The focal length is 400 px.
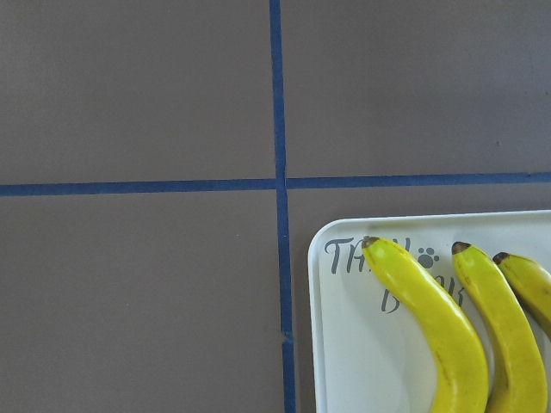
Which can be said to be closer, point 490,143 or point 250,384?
point 250,384

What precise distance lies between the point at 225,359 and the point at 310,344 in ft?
0.246

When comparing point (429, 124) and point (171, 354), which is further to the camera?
point (429, 124)

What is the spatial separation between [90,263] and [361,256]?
0.237 m

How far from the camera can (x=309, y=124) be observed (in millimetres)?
365

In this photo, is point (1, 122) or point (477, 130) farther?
point (477, 130)

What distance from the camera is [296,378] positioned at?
1.153 feet

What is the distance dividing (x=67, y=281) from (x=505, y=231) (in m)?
0.396

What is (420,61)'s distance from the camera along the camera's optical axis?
0.376 m

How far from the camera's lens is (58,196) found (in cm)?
34.6

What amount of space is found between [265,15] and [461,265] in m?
0.285

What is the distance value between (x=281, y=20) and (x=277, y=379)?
1.062 ft

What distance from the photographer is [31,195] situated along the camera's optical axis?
34.5 centimetres

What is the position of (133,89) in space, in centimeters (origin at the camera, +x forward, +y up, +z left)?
(35.6, 10.6, 12.7)

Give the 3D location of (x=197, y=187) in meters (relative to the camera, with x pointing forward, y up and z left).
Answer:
(0.355, 0.019, 0.069)

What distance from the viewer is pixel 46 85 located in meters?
0.351

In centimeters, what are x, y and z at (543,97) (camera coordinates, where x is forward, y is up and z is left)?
(38.3, 10.7, -25.7)

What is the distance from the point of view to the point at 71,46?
13.96 inches

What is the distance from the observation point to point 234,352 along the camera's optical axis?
1.146 feet

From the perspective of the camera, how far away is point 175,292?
349mm

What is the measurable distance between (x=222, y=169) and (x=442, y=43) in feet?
0.786
